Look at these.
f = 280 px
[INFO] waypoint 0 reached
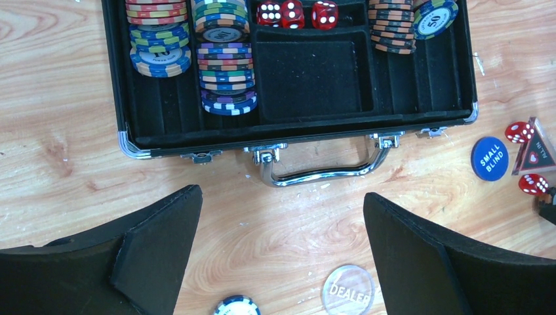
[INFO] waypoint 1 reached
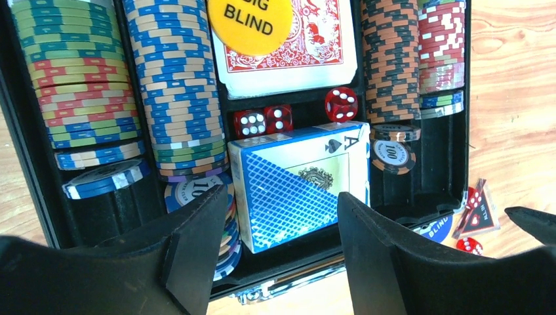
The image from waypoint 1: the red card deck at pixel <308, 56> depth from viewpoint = 18 centimeters
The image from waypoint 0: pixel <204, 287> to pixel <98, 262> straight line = 18 centimeters
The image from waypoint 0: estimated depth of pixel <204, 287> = 23 centimeters
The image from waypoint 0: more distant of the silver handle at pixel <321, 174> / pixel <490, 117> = Pixel <490, 117>
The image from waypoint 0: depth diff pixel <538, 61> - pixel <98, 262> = 26 centimeters
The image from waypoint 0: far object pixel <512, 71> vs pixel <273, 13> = Pixel <512, 71>
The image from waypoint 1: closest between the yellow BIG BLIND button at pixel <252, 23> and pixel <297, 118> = The yellow BIG BLIND button at pixel <252, 23>
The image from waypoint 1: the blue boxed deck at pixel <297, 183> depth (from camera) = 17 centimeters
